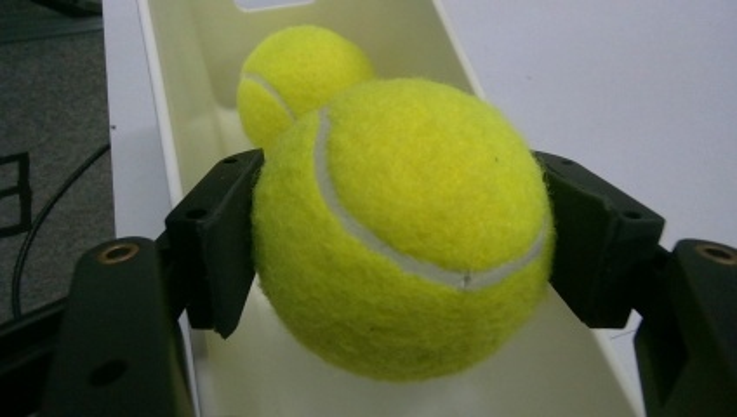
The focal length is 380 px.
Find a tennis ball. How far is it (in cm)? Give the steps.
Location: (305, 65)
Edges: (240, 113), (345, 39)
Apparent span = sqrt((345 - 240)**2 + (113 - 39)**2) = 128 px
True span ~ 5.4 cm
Distance = focal length * true span / apparent span = 380 * 5.4 / 128 = 16.0 cm
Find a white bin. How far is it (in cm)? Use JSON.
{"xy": [551, 376], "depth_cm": 11.4}
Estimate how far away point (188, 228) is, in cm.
6.8
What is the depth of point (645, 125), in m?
0.24
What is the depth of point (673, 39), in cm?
27.6
